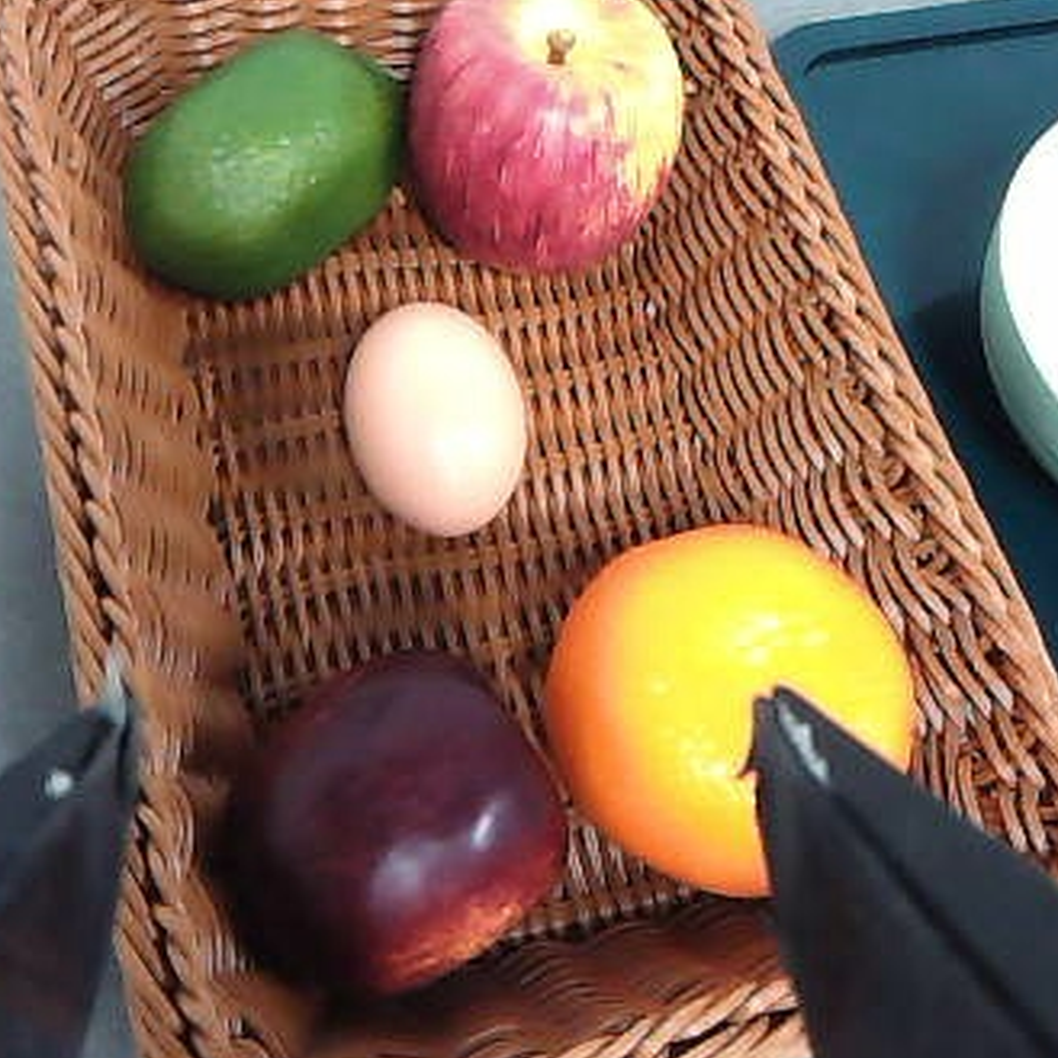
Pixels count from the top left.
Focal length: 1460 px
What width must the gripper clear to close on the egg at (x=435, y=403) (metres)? That'd be about 0.043 metres.
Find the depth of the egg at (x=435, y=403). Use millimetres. Its depth is about 344 millimetres.
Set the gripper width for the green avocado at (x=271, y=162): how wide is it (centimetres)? 5.2 centimetres wide.
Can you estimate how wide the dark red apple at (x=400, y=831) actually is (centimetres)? About 6.7 centimetres across.
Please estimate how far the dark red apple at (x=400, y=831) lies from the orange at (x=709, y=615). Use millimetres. ~78 millimetres
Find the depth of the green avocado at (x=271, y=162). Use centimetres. About 35.3 centimetres from the camera.
